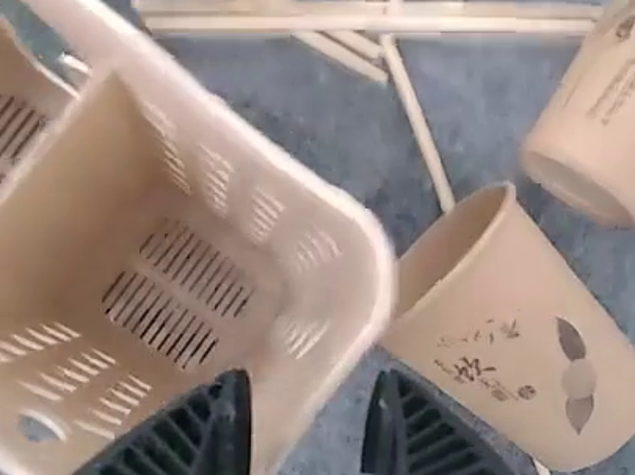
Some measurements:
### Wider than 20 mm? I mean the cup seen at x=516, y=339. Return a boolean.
True

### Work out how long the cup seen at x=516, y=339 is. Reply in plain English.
It's 106 mm long.

